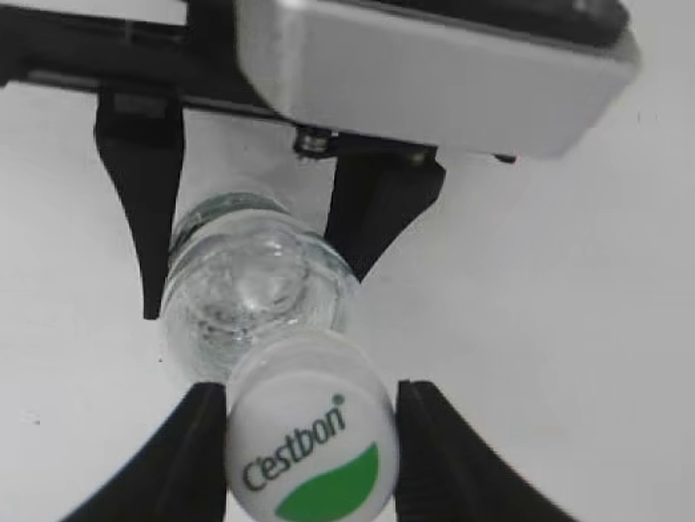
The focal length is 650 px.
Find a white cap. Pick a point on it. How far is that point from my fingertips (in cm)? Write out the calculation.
Where the fingertips would meet: pixel (313, 432), depth ≈ 12.1 cm
White cap: pixel (310, 454), depth ≈ 10.5 cm
Forward = object depth - fingertip depth = 10.5 - 12.1 = -1.6 cm
Right of the fingertips ≈ 0.0 cm
Down from the fingertips ≈ 0.0 cm
Distance = √(forward² + right² + down²) = √((-1.6)² + 0.0² + 0.0²) = 1.6 cm
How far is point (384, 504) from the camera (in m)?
0.108
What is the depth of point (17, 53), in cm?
16.6
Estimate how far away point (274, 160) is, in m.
0.274
